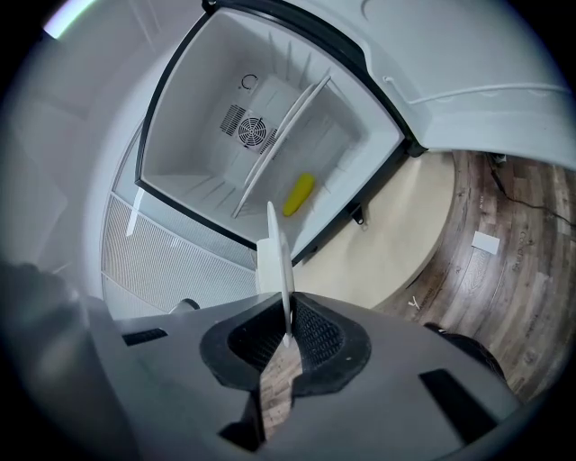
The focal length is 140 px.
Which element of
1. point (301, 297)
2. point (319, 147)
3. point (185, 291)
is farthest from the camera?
point (185, 291)

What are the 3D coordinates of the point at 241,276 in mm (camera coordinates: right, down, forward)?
(-511, 530, 1370)

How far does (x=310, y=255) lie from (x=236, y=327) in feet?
1.065

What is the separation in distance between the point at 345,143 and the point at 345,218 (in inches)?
9.61

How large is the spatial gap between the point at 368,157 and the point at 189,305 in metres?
0.387

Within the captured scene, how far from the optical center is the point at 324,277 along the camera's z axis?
0.285 meters

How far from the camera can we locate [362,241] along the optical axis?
0.802 ft

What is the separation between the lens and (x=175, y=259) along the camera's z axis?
1.145 metres

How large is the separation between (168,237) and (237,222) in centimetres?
132.5

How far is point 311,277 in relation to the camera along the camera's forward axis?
0.319m

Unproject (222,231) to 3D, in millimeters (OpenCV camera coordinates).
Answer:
(-151, 10, 290)

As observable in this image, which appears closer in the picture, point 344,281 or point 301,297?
point 301,297

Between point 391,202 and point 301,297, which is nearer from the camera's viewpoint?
point 301,297

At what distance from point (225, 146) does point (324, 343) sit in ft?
1.605

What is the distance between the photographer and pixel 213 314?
0.063 metres

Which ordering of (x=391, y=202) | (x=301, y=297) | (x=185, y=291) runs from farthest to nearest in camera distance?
(x=185, y=291), (x=391, y=202), (x=301, y=297)

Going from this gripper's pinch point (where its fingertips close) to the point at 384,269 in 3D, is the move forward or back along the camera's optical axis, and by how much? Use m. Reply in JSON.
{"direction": "forward", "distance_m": 0.075}

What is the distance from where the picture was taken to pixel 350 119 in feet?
0.856

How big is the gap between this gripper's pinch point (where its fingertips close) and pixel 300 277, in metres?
0.266

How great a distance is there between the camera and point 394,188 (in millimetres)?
224

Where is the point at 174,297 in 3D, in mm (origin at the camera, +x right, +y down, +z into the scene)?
(-1349, 822, 1209)

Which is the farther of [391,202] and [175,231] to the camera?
[175,231]

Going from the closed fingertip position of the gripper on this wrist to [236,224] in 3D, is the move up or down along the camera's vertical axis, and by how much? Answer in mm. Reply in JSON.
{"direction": "up", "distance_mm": 60}

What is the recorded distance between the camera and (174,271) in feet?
3.810

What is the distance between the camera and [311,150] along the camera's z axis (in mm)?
382

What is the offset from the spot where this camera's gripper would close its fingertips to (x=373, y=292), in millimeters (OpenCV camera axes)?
(136, 47, 73)

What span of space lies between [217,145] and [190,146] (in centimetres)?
8.3
